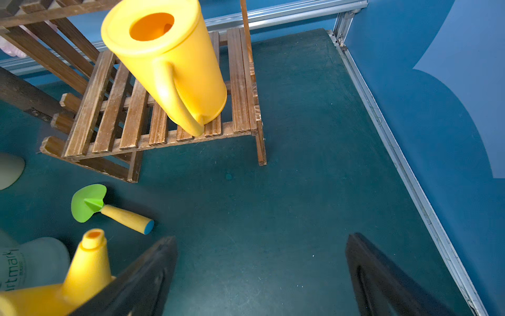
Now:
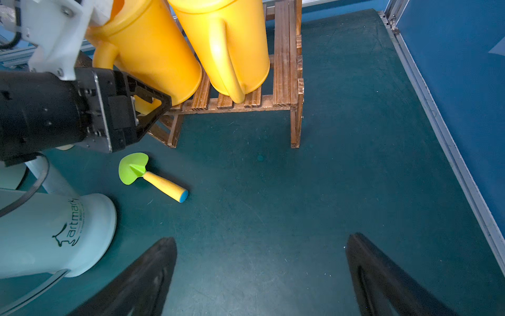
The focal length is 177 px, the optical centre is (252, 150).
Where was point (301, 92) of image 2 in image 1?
[259, 118]
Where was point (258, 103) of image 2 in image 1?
[219, 131]
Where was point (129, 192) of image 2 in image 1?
[85, 230]
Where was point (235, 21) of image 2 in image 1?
[183, 61]
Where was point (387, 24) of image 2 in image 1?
[335, 41]
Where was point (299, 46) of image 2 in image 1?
[252, 73]
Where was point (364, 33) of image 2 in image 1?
[317, 50]
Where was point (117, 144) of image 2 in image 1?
moved
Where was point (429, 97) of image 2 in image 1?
[374, 106]
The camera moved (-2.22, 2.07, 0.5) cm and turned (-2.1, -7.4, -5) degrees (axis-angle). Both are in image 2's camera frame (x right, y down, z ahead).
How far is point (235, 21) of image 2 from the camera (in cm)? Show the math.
Same point in image 1: (183, 61)
Lens distortion: small, but non-square pixels can throw off triangulation
Depth ≈ 16.0 cm
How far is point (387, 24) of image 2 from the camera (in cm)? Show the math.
Same point in image 1: (335, 41)
Lens distortion: small, but non-square pixels can throw off triangulation
Depth ≈ 47.6 cm
